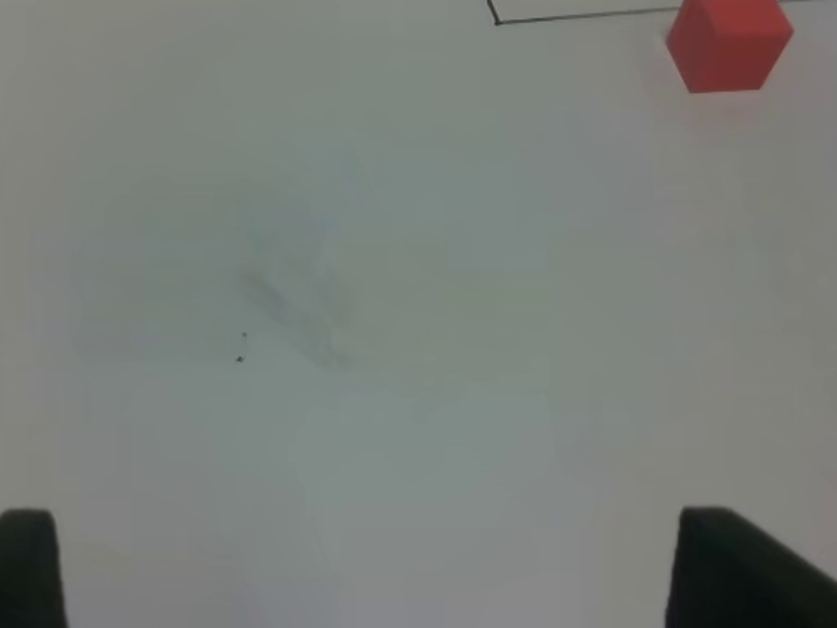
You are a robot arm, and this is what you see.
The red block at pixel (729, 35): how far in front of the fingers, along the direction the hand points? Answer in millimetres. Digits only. 385
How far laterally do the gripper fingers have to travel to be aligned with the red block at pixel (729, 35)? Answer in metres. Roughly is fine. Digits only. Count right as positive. +0.18
